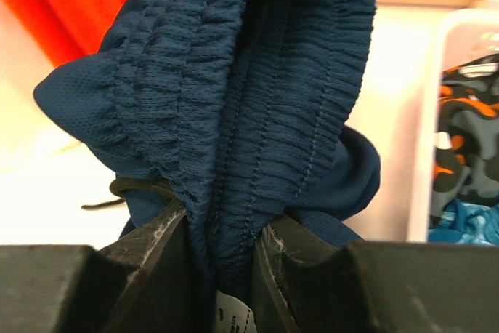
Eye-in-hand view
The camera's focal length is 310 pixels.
[request] Does the part of the basket at (x=480, y=33) fall inside the left half of the frame?
[reply] no
[request] If this photo were flipped left to right, which half would the part of the basket at (x=480, y=33) appear in, right or left?
[reply] left
